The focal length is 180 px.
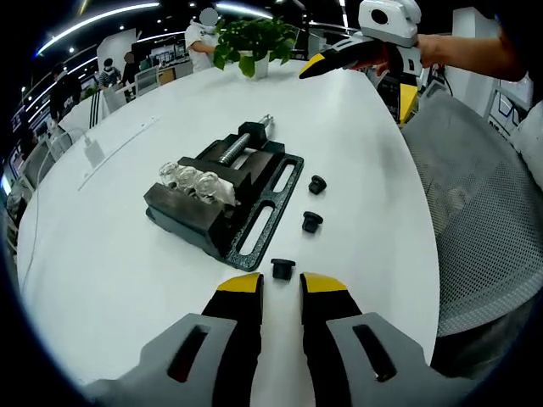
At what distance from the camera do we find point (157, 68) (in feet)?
6.192

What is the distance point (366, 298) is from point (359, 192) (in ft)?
0.395

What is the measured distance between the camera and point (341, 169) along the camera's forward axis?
8.75 inches

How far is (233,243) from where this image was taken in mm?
141

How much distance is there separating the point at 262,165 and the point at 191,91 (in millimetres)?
616

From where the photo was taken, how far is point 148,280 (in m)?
0.116

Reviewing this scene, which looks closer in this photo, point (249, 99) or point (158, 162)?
point (158, 162)

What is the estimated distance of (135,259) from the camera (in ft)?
0.416

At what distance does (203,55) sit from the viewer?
1.037 m

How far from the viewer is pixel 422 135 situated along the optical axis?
0.865 feet

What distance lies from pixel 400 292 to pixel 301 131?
27.0cm

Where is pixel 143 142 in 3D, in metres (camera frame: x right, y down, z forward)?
(-0.273, -0.113, 0.277)

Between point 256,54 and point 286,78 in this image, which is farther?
point 286,78

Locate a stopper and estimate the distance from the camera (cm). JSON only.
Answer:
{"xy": [282, 268], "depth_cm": 12.3}

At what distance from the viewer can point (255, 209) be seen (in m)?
0.166

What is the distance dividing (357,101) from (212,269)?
0.585m

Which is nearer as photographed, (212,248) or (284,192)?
(212,248)

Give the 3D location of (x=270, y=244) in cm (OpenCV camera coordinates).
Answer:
(-0.7, 3.9, 15.0)
